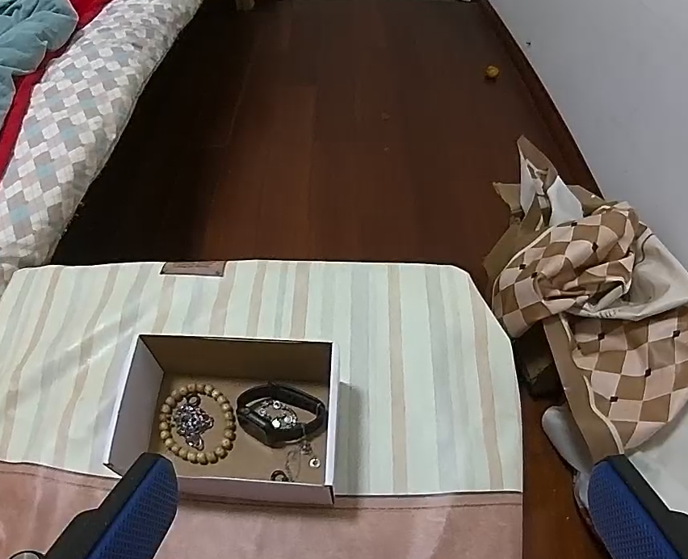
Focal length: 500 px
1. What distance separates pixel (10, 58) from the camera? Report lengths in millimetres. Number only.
696
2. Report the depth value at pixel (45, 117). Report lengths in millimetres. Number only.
711
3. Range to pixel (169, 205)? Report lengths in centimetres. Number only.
125.4
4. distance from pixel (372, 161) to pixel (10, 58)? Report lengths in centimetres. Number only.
95.1
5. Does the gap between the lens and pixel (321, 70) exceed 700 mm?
Yep.
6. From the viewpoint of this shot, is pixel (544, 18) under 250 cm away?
Yep.
